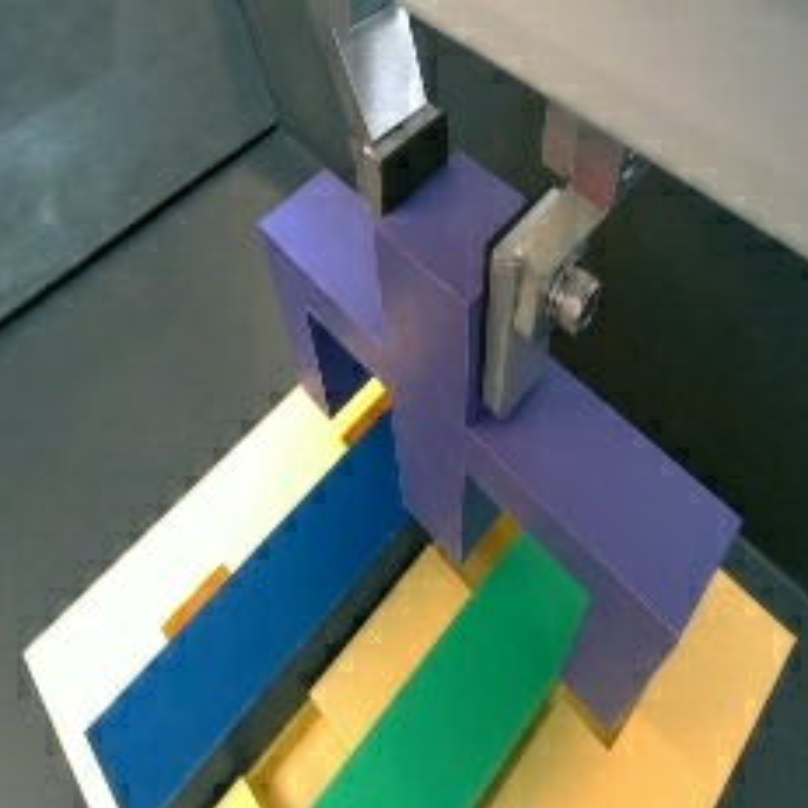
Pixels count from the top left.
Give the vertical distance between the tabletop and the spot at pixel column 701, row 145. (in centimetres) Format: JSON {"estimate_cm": 23.6}
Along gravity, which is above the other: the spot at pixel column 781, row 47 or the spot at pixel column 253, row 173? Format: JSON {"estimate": "spot at pixel column 781, row 47"}
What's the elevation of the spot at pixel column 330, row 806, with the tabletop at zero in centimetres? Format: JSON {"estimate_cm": 8.1}
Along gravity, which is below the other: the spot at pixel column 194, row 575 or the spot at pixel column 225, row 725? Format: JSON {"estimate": "spot at pixel column 194, row 575"}
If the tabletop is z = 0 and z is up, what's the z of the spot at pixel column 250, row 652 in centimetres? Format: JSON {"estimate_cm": 8.1}
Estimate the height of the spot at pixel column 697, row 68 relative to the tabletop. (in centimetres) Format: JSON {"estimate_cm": 24.2}
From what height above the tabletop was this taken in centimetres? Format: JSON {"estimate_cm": 27.6}
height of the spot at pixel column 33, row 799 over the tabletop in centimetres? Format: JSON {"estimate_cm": 0.0}
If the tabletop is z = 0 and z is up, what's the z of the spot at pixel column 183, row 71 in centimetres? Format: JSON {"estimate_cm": 4.5}
